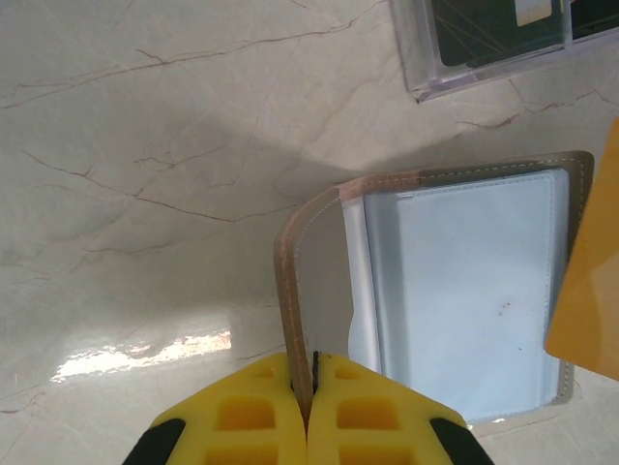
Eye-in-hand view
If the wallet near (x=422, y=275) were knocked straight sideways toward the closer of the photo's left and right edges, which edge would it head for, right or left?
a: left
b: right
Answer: b: right
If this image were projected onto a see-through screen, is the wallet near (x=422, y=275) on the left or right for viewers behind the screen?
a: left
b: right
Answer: a: left
